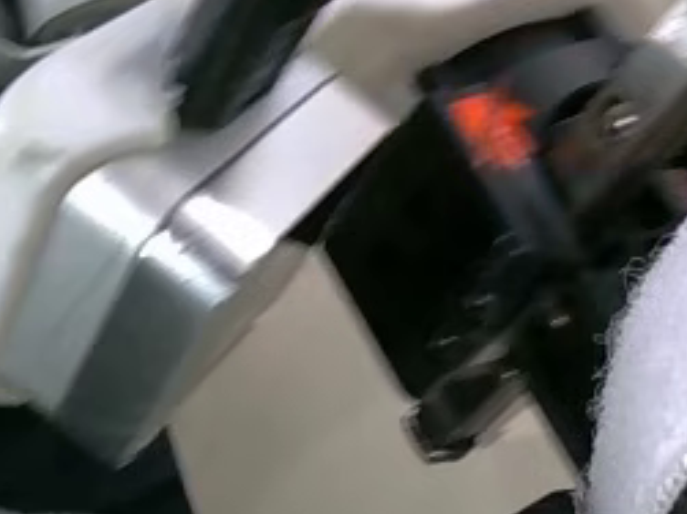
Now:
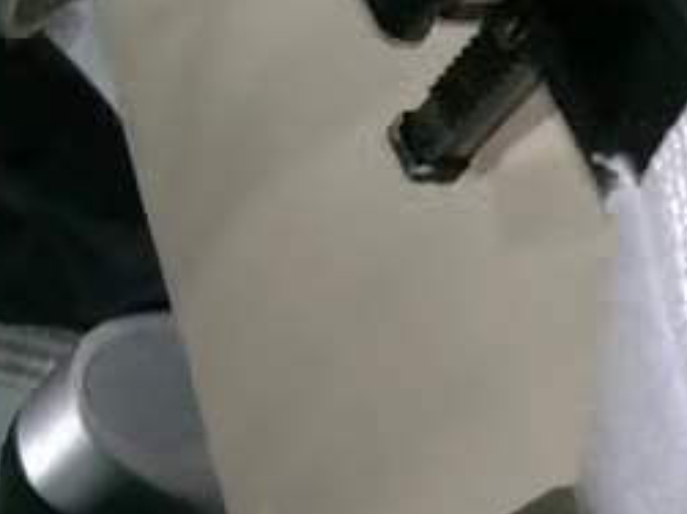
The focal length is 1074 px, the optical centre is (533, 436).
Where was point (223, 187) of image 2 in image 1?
[256, 457]
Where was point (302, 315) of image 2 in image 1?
out of view
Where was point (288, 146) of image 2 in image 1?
[313, 421]
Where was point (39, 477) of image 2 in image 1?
out of view
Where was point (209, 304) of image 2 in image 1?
out of view
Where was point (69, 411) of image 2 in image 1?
out of view
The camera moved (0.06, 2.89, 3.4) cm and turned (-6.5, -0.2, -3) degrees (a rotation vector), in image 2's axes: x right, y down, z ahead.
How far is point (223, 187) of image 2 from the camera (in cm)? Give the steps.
Match in image 1: (256, 457)
Lens distortion: small
Corrected for the turn = (256, 457) rotated by (6.5, 0.2, 3) degrees = (261, 320)
Disparity in y = 320 − 187 = 133 px
Pixels from centre = 320 − 436 = -116 px
Depth = (focal length × move down − pixels from centre × move ahead) ÷ disparity = (1074 × 2.89 − (-116) × 3.4) ÷ 133 = (3103.86 − (-394.4)) ÷ 133 = 3498.26 ÷ 133 = 26.3 cm
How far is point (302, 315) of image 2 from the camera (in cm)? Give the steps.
Match in image 1: out of view, so can't triangulate
Depth by eye ≈ 23.8 cm
